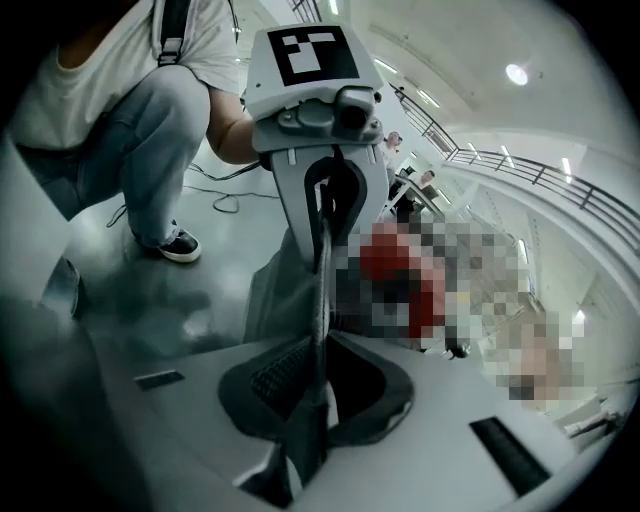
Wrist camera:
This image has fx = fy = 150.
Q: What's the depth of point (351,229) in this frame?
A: It's 11.8 cm away.
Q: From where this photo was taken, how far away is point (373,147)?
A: That's 10.6 cm.
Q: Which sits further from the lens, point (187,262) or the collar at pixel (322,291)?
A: I'd go with point (187,262).
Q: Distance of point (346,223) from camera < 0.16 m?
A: yes
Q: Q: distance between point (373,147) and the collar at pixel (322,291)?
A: The distance is about 12.5 cm.
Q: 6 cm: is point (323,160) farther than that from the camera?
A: yes
